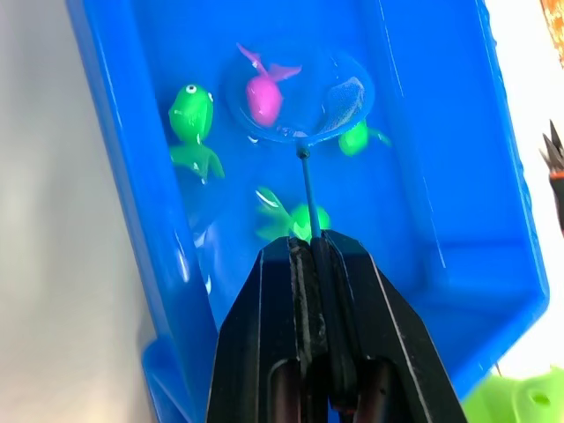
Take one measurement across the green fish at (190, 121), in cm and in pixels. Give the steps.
Physical span ~ 3.9 cm
Opposite edges: (185, 87), (199, 176)
Span in the image = sqrt((199 - 185)**2 + (176 - 87)**2) = 90 px
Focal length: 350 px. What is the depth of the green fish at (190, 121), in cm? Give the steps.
Depth = focal length * physical span / span in the image = 350 * 3.9 / 90 = 15.2 cm
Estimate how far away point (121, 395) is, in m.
0.136
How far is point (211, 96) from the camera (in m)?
0.161
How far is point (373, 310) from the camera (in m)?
0.062
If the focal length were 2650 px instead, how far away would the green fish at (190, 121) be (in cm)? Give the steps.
Depth = focal length * physical span / span in the image = 2650 * 3.9 / 90 = 114.8 cm
